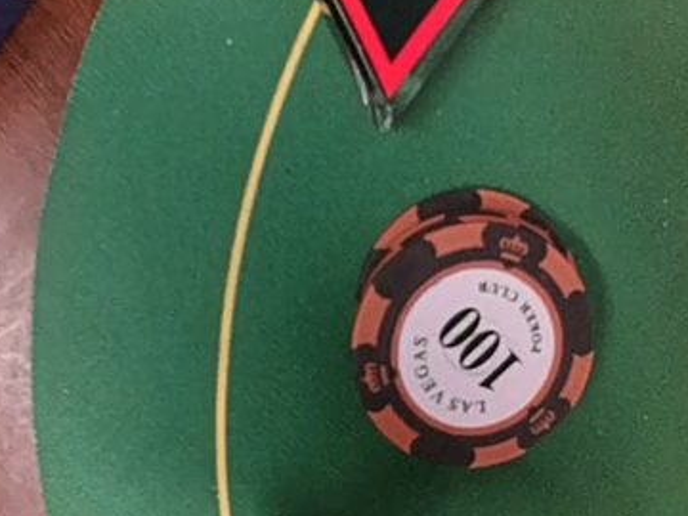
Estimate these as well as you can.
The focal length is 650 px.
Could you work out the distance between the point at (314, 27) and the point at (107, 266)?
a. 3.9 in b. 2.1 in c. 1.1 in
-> b
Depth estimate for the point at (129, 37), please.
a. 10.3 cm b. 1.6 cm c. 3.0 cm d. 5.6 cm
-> a
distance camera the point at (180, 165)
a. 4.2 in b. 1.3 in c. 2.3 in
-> a
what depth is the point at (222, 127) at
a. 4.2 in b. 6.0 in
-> a
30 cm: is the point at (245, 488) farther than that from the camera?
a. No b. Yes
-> a
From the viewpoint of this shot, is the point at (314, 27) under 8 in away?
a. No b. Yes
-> b
